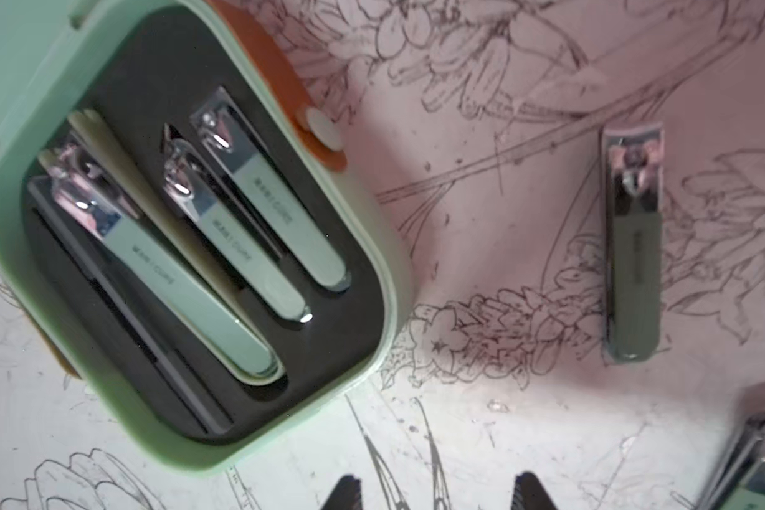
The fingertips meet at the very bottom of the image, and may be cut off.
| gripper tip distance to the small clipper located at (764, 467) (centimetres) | 8.0 |
